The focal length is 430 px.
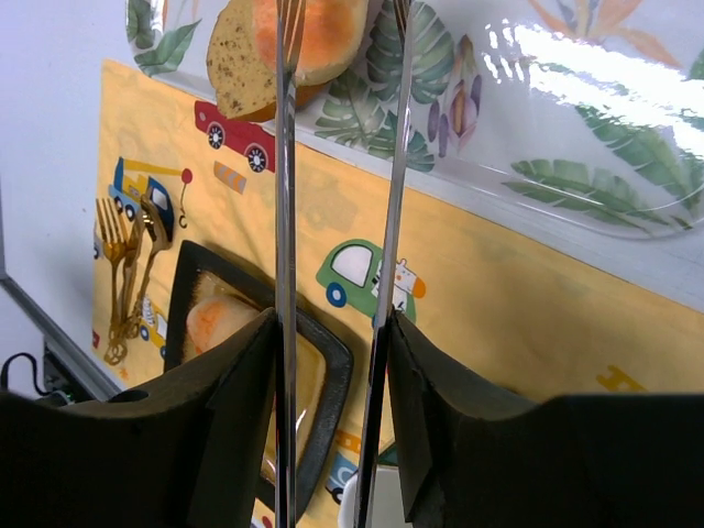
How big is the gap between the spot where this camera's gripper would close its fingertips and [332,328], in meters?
0.179

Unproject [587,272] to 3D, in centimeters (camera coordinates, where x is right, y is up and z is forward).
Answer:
(12.2, -0.1, 22.2)

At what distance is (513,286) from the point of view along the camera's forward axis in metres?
0.245

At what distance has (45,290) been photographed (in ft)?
2.061

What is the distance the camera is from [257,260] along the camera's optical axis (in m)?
0.355

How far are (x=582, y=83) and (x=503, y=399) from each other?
0.191m

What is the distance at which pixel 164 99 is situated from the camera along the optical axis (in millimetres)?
385

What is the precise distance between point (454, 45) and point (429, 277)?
13.3 centimetres

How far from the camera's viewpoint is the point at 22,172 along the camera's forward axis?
0.593m

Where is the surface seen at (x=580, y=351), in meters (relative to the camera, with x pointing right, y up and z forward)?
(0.123, -0.044, 0.231)

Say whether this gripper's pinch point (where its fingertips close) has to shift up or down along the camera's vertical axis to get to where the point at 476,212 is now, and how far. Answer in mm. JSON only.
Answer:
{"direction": "up", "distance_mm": 50}

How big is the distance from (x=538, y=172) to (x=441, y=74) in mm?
77

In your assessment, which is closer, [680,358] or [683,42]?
[683,42]

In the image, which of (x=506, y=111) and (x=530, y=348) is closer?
(x=506, y=111)

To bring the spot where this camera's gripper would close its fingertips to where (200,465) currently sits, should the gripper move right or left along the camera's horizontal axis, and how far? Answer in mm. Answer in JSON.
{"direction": "left", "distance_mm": 18}

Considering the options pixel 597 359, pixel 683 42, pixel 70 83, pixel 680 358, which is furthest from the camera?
pixel 70 83

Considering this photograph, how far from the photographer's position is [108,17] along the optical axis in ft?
1.350

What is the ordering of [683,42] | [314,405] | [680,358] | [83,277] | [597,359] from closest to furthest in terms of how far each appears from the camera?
[683,42] → [680,358] → [597,359] → [314,405] → [83,277]

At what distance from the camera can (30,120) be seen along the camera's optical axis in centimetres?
54.9

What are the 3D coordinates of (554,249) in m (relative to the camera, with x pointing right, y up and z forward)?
(0.108, 0.011, 0.228)

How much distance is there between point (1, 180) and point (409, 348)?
77.5 centimetres

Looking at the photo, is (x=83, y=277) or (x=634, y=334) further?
(x=83, y=277)

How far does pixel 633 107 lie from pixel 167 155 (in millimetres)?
363

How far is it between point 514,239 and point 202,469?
210mm

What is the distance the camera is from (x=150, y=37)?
14.73 inches

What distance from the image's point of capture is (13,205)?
634 millimetres

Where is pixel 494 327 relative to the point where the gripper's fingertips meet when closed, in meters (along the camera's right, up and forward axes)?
(0.091, -0.017, 0.106)
